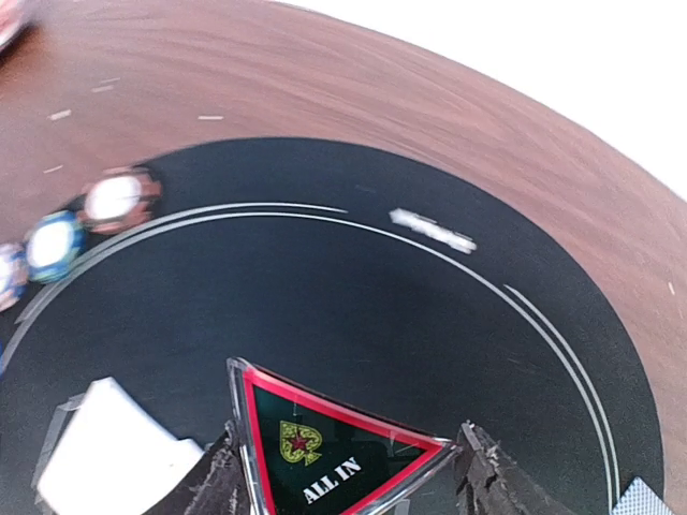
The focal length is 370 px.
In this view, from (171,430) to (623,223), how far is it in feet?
0.99

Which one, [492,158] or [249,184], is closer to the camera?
[249,184]

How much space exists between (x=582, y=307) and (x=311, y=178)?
171mm

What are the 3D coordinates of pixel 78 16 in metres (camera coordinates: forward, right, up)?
(0.253, -0.286, 0.252)

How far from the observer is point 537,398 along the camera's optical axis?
0.528ft

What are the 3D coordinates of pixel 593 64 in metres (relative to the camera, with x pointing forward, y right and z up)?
(0.206, 0.185, 0.144)

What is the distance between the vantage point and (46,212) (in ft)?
0.58

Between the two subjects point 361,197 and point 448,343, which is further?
point 361,197

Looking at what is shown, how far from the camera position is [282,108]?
21.3cm

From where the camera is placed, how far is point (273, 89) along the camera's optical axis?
0.717ft

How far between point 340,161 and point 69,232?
162 mm

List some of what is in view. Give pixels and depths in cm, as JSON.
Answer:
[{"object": "black mat", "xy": [354, 302], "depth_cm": 17.3}]

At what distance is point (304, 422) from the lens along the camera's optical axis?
0.09 metres

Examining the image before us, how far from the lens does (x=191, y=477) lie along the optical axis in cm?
6.4

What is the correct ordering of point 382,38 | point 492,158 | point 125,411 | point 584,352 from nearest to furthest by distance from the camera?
point 125,411
point 584,352
point 492,158
point 382,38

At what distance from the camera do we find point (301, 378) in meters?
0.16

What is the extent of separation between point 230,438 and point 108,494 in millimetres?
123

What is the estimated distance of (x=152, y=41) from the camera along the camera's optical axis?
9.26 inches
